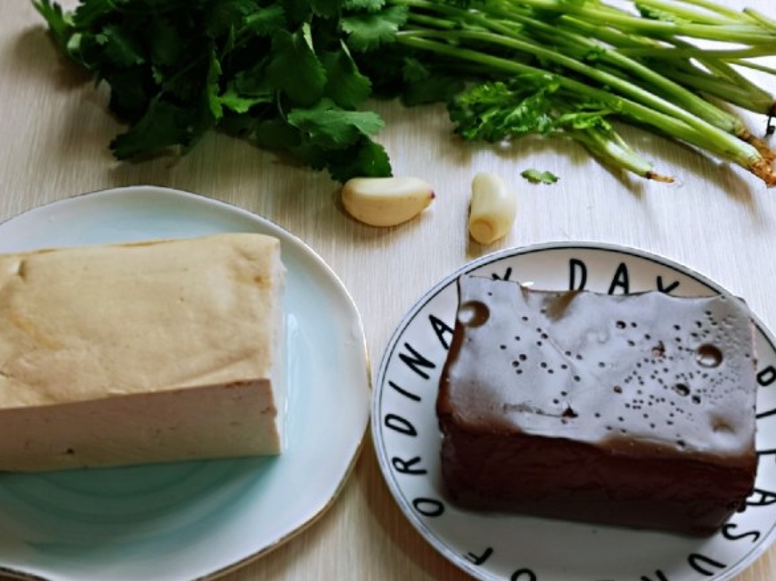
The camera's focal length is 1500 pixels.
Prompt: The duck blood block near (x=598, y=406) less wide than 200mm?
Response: yep

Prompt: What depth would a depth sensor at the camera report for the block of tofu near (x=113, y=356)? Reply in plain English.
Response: It's 504mm away.

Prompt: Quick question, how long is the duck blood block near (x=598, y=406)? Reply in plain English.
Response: Roughly 104mm at its longest.

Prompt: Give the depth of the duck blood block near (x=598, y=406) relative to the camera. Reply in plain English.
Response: That's 487mm.

